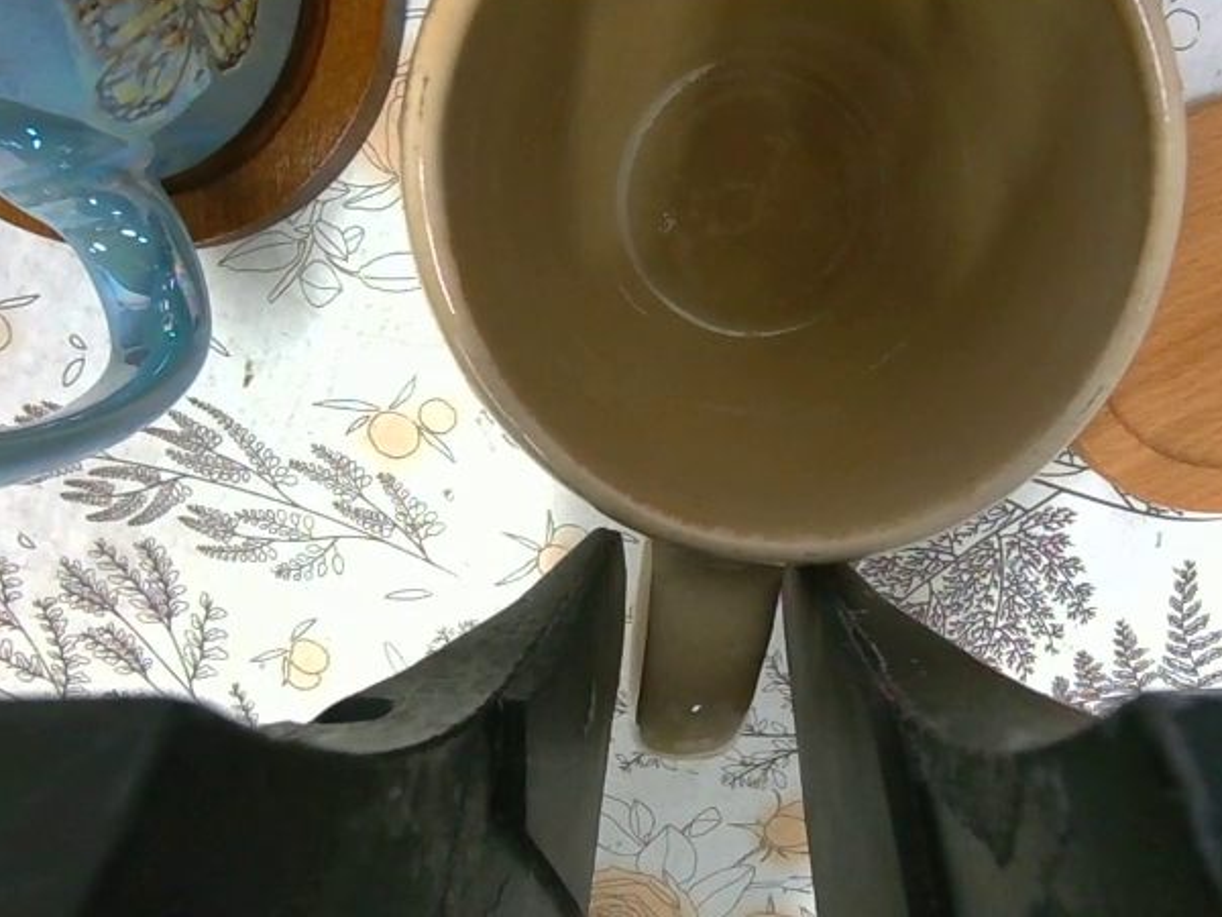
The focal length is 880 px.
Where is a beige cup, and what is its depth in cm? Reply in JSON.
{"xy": [797, 157], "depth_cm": 15.9}
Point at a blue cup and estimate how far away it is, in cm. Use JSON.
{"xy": [35, 51], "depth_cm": 10.7}
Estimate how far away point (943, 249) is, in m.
0.139
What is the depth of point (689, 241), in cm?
16.2
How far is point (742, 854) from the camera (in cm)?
22.6
